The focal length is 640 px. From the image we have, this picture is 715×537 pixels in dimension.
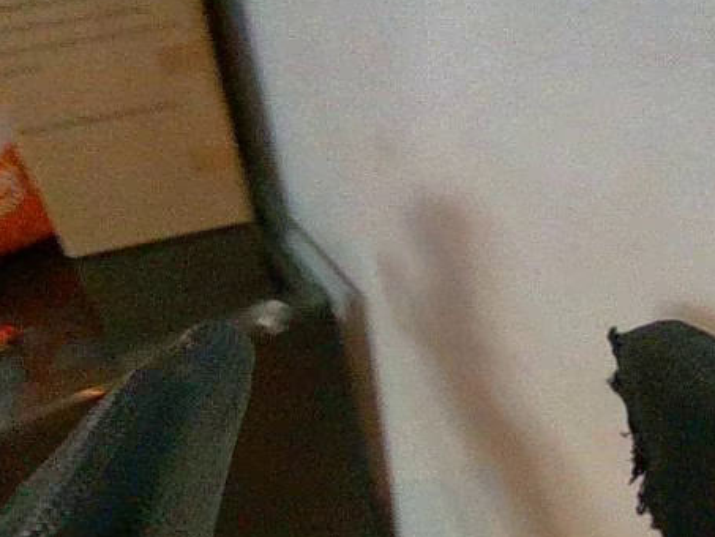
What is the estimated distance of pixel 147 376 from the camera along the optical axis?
0.250 feet

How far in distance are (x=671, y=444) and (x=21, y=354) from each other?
1.785 feet

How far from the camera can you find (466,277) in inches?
13.37

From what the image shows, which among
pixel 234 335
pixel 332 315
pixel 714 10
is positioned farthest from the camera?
pixel 332 315

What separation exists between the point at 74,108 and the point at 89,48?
52 mm

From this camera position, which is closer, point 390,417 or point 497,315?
point 497,315

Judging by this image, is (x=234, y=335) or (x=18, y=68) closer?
(x=234, y=335)

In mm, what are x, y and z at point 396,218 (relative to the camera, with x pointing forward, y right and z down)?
(401, 25, -31)

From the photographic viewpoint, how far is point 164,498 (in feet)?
0.218

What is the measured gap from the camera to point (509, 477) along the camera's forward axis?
0.377 metres

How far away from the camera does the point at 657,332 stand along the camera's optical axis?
0.091 metres

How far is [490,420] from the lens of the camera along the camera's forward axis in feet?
1.225

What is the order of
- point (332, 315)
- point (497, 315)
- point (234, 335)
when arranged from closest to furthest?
point (234, 335) → point (497, 315) → point (332, 315)

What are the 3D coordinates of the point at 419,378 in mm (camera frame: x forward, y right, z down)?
(468, 46, 81)

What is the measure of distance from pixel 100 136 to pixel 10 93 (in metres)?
0.072

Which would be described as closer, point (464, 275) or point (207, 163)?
point (464, 275)

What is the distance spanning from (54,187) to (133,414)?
0.572m

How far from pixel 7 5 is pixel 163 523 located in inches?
21.50

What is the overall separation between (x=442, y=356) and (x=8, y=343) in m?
0.369

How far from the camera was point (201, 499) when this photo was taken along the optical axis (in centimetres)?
7.6

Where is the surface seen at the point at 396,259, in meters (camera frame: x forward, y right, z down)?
(0.426, 0.027, -0.006)

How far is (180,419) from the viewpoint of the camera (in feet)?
0.234

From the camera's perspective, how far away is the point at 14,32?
1.675 ft
